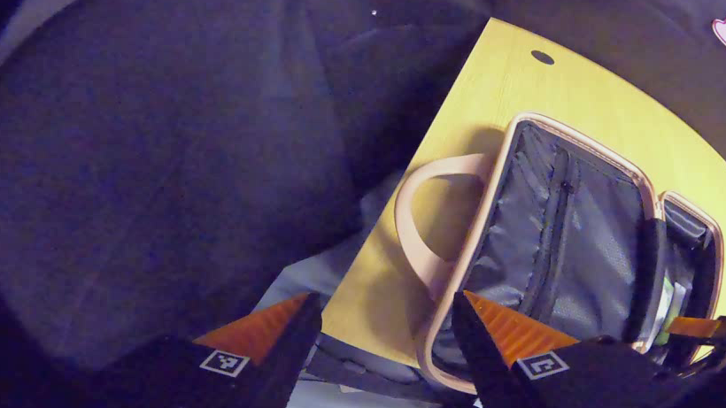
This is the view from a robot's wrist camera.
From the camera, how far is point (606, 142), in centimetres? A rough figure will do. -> 34 centimetres
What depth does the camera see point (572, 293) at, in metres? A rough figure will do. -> 0.20 metres
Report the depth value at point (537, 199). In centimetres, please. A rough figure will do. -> 24 centimetres
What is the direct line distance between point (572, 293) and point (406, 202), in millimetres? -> 193 millimetres
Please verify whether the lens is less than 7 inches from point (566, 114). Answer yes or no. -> No
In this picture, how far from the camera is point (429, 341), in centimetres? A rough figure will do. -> 17 centimetres
